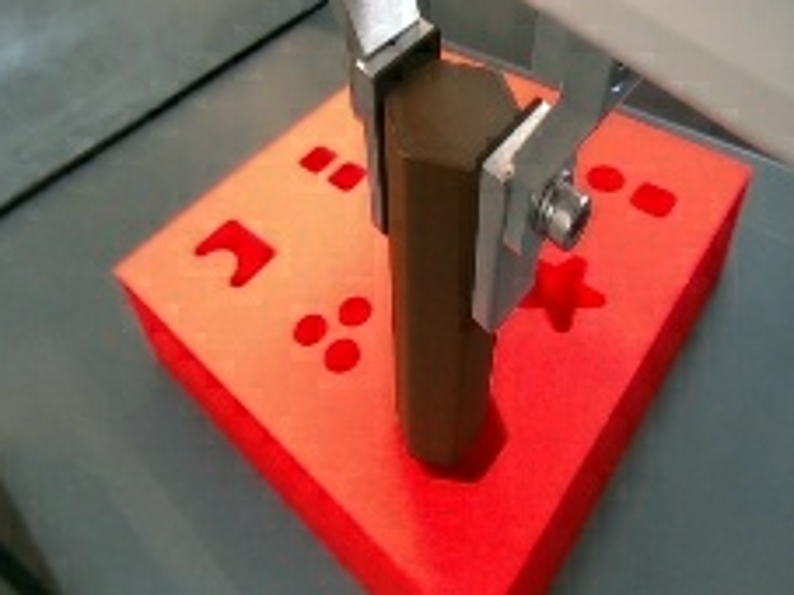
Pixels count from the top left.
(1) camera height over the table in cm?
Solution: 21.0 cm
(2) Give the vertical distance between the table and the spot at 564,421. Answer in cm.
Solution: 4.9 cm
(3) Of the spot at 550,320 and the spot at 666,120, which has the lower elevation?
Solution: the spot at 666,120
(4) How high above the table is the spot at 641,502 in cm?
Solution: 0.0 cm
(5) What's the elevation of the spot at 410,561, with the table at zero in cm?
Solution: 4.9 cm
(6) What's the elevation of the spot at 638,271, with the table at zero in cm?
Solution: 4.9 cm
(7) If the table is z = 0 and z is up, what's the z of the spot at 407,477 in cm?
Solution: 4.9 cm
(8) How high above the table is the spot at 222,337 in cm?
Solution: 4.9 cm
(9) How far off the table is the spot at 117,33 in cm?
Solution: 4.3 cm
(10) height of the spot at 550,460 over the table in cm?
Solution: 4.9 cm
